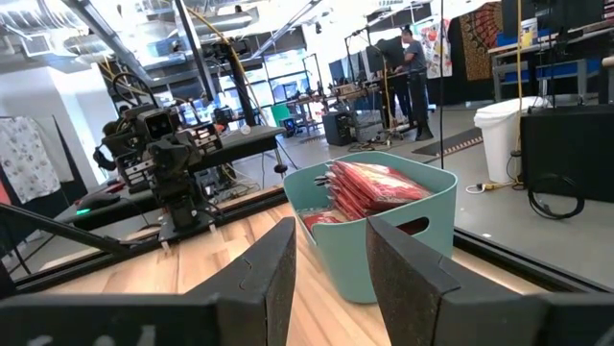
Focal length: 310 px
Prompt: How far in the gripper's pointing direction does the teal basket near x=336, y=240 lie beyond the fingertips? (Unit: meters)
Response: around 0.193m

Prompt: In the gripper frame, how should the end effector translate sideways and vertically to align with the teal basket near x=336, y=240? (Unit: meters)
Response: right 0.021m, then down 0.129m

